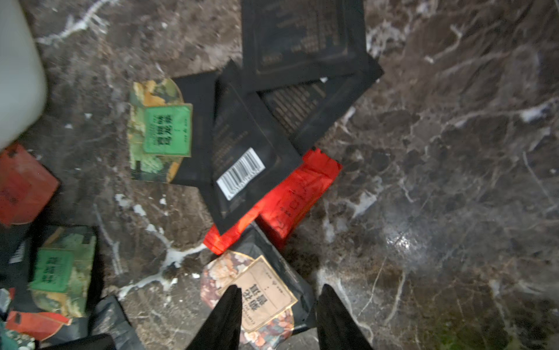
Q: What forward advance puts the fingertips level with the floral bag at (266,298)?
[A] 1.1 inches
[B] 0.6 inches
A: A
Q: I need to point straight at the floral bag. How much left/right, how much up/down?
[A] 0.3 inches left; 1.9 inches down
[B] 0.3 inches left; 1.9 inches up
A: A
